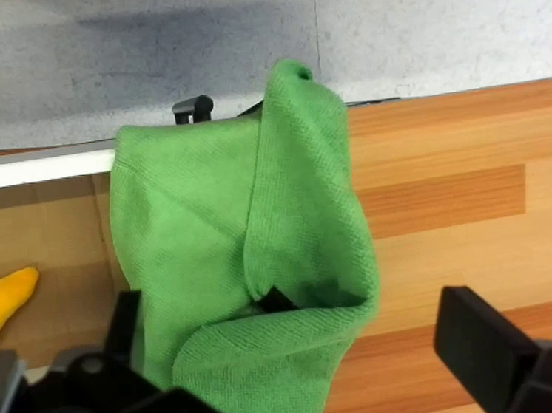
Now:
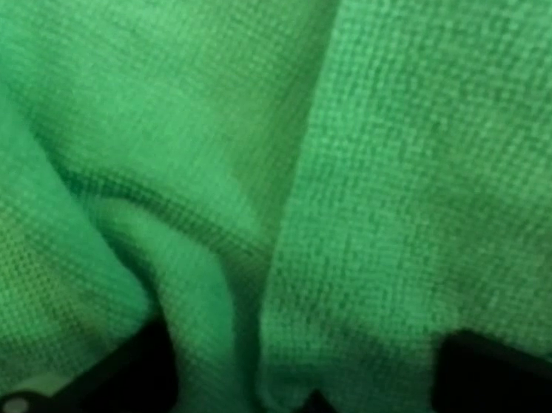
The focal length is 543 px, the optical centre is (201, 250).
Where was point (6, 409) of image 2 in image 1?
on the gripper
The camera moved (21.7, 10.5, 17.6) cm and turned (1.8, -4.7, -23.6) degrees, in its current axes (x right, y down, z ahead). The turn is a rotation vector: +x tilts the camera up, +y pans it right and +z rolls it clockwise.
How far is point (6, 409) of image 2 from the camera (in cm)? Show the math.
Same point in image 1: it moves with the camera, so can't triangulate
Depth by eye ≈ 9.8 cm
